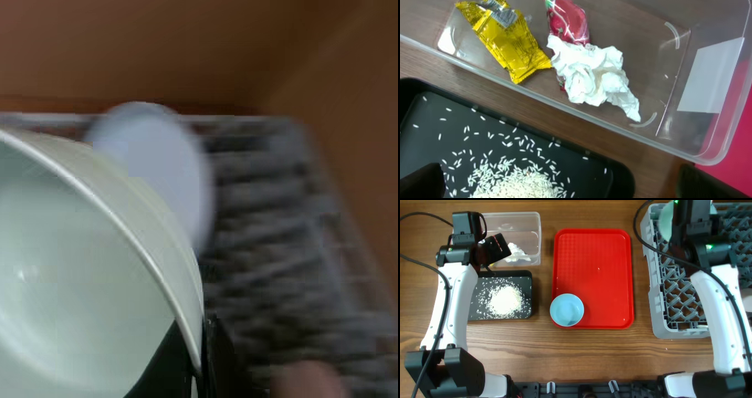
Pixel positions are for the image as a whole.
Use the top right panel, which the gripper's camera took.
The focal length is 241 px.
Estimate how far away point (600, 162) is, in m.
0.286
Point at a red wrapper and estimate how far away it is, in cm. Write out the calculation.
Position in the image: (565, 15)
Edge pixels: (548, 19), (583, 11)
Size in the image = √((583 - 548)² + (19 - 11)²) = 36 px
True size ≈ 4.0 cm
Distance = focal length × true size / size in the image = 241 × 4.0 / 36 = 26.8 cm
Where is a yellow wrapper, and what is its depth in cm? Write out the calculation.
Position in the image: (503, 34)
Edge pixels: (482, 1), (534, 72)
Size in the image = √((534 - 482)² + (72 - 1)²) = 88 px
True size ≈ 9.3 cm
Distance = focal length × true size / size in the image = 241 × 9.3 / 88 = 25.5 cm
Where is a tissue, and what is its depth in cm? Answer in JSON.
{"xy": [596, 78], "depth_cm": 24.9}
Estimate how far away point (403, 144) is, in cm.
26.3
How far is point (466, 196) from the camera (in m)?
0.263
